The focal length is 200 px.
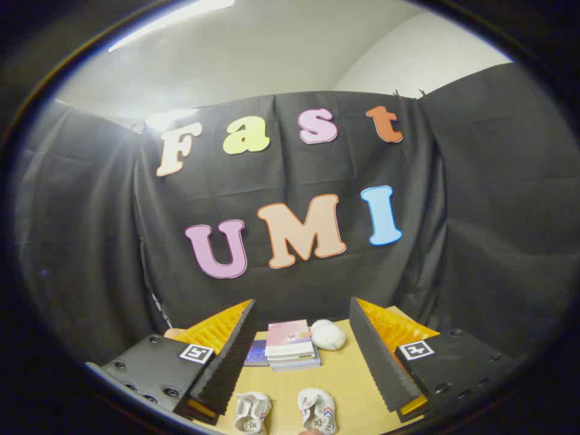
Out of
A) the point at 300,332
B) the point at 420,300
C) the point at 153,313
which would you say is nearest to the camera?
the point at 300,332

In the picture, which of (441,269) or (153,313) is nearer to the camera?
(153,313)

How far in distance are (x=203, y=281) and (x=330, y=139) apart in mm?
1052

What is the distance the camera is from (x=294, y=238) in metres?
0.908

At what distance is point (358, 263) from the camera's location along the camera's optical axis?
911 millimetres

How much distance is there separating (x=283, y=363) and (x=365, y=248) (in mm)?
703

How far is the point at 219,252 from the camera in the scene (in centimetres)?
90.7

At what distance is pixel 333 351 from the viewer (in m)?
0.567

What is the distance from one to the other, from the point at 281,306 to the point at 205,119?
124.4 cm

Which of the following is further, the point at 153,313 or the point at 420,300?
the point at 420,300

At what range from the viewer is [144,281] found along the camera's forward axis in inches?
31.98

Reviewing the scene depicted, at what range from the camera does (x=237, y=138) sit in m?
0.933

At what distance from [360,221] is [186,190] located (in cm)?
89.7

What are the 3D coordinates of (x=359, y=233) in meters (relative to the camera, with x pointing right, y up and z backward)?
(0.335, -0.088, -0.919)

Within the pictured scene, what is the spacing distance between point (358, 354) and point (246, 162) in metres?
1.069

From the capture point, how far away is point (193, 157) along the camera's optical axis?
36.63 inches

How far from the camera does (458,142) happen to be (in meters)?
0.698

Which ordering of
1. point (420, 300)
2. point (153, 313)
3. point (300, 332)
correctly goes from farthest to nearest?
point (420, 300)
point (153, 313)
point (300, 332)

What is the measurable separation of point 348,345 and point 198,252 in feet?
2.738

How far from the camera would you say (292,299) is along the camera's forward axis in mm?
897

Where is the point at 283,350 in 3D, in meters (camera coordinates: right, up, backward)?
(-0.036, -0.504, -0.521)

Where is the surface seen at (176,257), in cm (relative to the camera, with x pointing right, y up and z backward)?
(-59.9, -23.0, -89.5)
